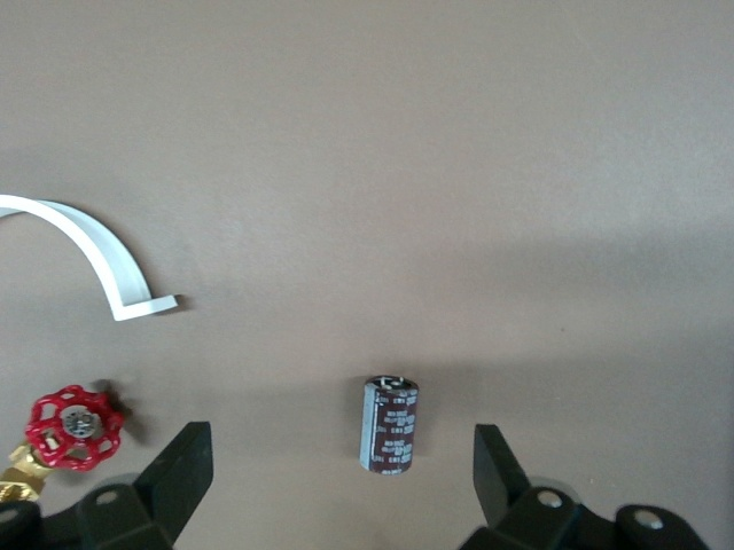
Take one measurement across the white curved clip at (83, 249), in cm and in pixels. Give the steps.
Real span ≈ 10.0 cm
Edge pixels: (26, 198), (154, 312)
Span in pixels = √((154 - 26)² + (312 - 198)²) = 171 px
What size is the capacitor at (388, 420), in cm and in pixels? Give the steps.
Real span ≈ 5.1 cm
Edge pixels: (385, 473), (392, 376)
Span in pixels = √((392 - 385)² + (473 - 376)²) = 97 px
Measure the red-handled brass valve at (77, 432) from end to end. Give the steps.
Real span ≈ 4.7 cm
Edge pixels: (50, 395), (99, 461)
Span in pixels = √((99 - 50)² + (461 - 395)²) = 82 px
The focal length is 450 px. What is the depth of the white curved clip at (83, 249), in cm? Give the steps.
Distance = focal length · real span / span in pixels = 450 · 10.0 / 171 = 26.3 cm
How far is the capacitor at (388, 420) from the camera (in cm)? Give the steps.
Distance = focal length · real span / span in pixels = 450 · 5.1 / 97 = 23.7 cm
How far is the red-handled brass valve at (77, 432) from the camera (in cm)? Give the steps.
Distance = focal length · real span / span in pixels = 450 · 4.7 / 82 = 25.8 cm
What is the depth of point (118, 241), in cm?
27.1
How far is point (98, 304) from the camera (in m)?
0.280
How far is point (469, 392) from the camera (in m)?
0.258
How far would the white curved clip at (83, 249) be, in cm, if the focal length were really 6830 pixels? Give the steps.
Distance = focal length · real span / span in pixels = 6830 · 10.0 / 171 = 399.4 cm
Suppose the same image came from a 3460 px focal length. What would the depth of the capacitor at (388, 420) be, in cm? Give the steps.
Distance = focal length · real span / span in pixels = 3460 · 5.1 / 97 = 181.9 cm
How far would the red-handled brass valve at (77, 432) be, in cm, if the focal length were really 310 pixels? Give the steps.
Distance = focal length · real span / span in pixels = 310 · 4.7 / 82 = 17.8 cm
